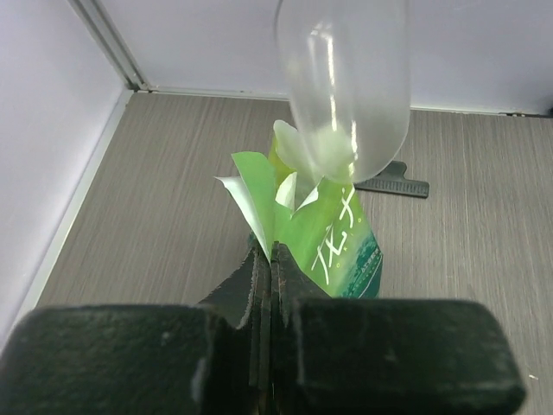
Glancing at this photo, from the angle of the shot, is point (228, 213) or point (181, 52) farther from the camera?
point (181, 52)

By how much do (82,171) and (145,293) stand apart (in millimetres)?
253

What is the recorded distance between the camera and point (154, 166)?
528mm

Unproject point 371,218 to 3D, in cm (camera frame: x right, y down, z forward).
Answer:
(12.5, 1.2, 45.3)

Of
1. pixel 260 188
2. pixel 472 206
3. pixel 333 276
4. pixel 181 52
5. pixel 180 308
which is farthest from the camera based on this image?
pixel 181 52

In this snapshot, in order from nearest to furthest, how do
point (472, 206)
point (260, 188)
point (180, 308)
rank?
point (180, 308) < point (260, 188) < point (472, 206)

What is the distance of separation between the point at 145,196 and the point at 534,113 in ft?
2.094

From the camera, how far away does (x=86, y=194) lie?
0.521 m

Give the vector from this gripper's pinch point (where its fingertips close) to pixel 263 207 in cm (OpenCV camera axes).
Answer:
(-0.3, -1.9, 0.4)

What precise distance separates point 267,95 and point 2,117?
0.368 metres

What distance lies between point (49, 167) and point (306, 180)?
17.59 inches

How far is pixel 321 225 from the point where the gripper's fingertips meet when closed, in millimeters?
101

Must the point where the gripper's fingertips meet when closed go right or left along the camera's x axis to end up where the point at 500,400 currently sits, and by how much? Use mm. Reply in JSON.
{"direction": "right", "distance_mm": 23}

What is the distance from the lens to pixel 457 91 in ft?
1.749

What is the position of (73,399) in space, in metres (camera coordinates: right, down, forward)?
(-0.018, 0.016, 0.029)

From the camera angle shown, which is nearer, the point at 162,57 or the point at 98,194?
the point at 98,194

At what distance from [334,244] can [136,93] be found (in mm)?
506

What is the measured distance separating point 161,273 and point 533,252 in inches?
18.58

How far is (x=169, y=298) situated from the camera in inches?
17.16

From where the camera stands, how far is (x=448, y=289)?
15.88 inches

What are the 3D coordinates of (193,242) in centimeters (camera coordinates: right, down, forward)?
(-11.6, 4.5, 46.6)

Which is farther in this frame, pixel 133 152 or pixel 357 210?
pixel 133 152

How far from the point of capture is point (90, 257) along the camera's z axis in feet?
1.553

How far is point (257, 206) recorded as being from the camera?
14.9cm

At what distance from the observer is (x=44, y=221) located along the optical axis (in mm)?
497

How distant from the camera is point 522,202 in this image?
439mm

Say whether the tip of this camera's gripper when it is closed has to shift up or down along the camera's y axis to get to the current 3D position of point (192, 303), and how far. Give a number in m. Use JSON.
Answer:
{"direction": "down", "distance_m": 0.101}
